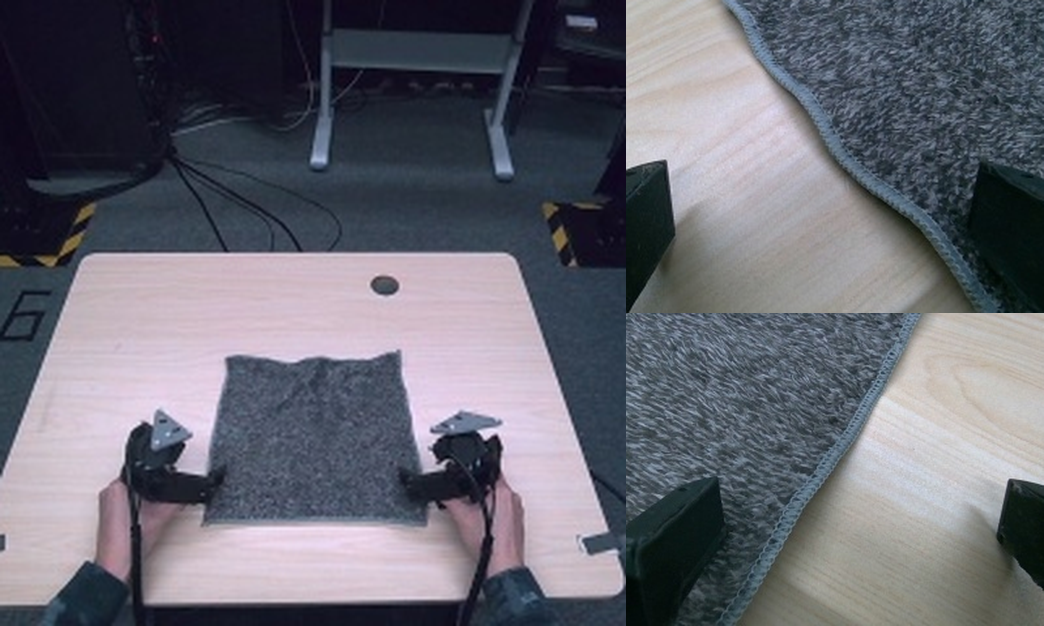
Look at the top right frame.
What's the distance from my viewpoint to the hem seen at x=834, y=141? Approx. 104 mm.
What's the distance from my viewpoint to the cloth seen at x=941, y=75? Approx. 119 mm.
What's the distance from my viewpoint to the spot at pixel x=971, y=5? Approx. 141 mm.
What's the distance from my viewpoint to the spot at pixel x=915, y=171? Approx. 101 mm.
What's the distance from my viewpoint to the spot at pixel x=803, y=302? Approx. 93 mm.
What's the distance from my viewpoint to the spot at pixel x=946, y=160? Approx. 104 mm.
